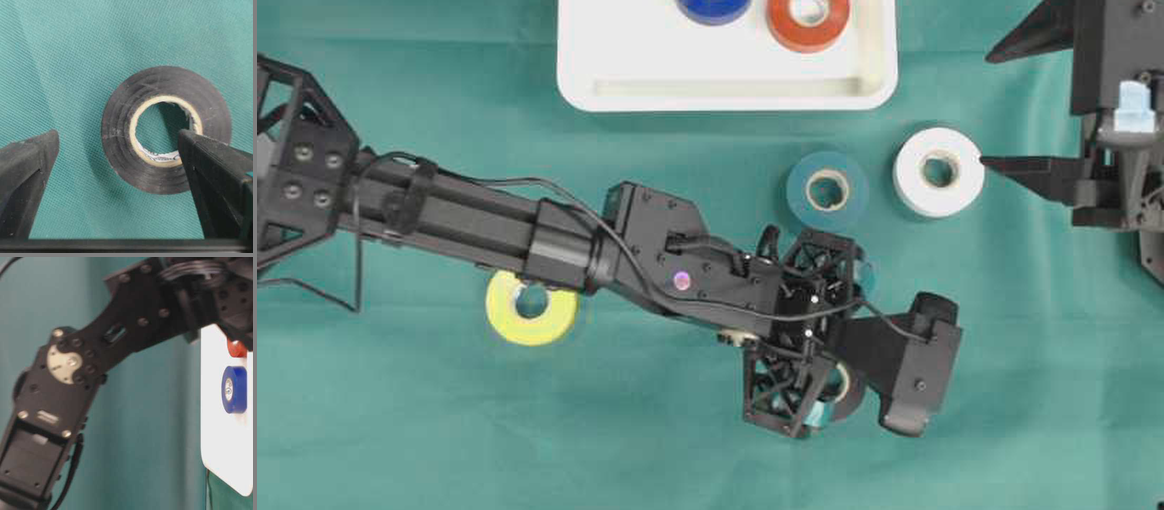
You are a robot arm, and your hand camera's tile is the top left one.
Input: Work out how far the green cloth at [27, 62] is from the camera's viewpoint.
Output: 187 millimetres
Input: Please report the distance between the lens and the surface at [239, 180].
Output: 99 millimetres
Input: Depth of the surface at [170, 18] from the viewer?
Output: 184 millimetres
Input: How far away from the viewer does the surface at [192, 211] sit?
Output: 198 millimetres
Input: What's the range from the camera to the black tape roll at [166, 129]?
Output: 190 millimetres
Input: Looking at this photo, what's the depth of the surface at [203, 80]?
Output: 170 millimetres
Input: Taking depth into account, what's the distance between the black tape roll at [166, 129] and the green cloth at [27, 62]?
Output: 87 millimetres
